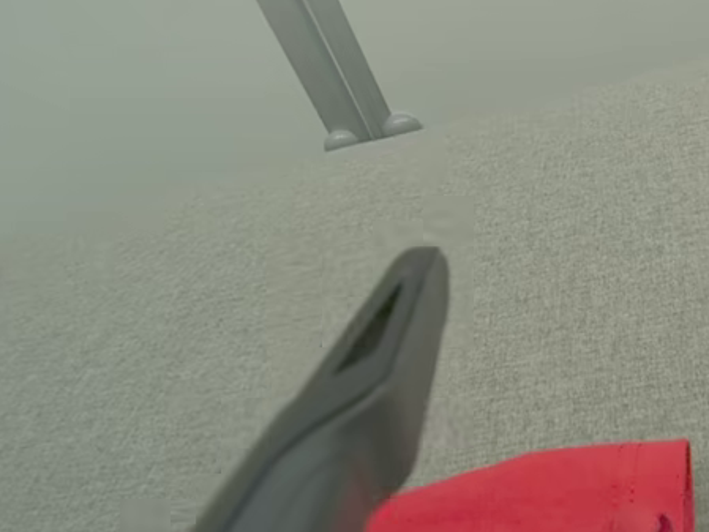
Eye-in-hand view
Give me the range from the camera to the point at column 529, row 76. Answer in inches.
Around 30.5 inches
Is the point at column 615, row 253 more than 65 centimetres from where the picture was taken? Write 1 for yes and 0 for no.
0
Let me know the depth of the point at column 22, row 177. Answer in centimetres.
Around 100.5 centimetres
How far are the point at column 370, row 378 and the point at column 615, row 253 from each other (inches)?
Around 8.8 inches
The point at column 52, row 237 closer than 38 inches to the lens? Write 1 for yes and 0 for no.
1
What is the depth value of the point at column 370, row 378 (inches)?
Around 3.5 inches
